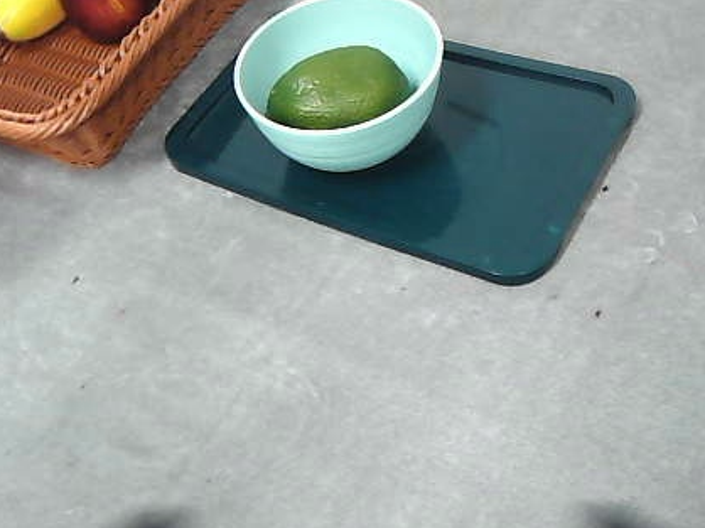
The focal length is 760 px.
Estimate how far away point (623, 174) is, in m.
0.43
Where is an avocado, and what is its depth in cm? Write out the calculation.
Position in the image: (336, 88)
Edges: (266, 106), (401, 72)
Span in the image = √((401 - 266)² + (106 - 72)²) = 139 px
Physical span ≈ 8.0 cm
Distance from the camera = focal length · physical span / span in the image = 760 · 8.0 / 139 = 43.7 cm
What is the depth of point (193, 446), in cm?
38.0
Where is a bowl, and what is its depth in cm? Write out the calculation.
Position in the image: (353, 149)
Edges: (233, 80), (439, 80)
Span in the image = 439 - 233 = 206 px
Physical span ≈ 11.6 cm
Distance from the camera = focal length · physical span / span in the image = 760 · 11.6 / 206 = 42.8 cm
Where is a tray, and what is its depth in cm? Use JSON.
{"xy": [520, 162], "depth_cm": 44.3}
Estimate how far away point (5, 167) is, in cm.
51.3
